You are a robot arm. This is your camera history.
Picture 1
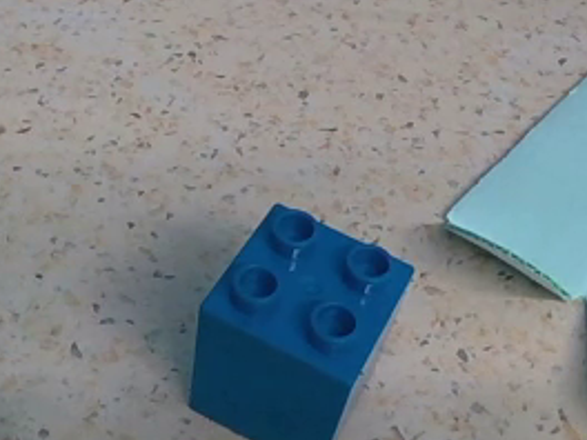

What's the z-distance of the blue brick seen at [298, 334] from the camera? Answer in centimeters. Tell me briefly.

15.9 cm or so.

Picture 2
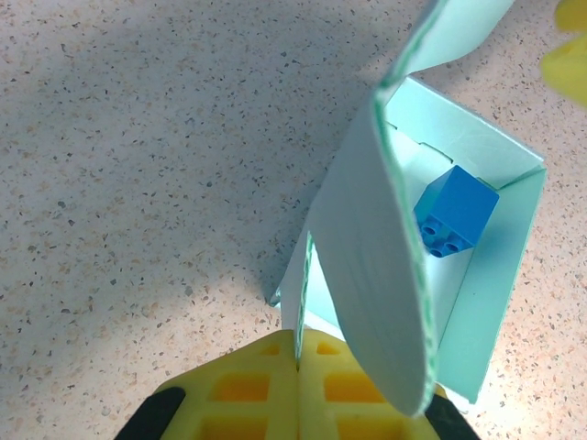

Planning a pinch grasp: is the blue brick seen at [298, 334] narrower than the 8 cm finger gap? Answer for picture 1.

Yes.

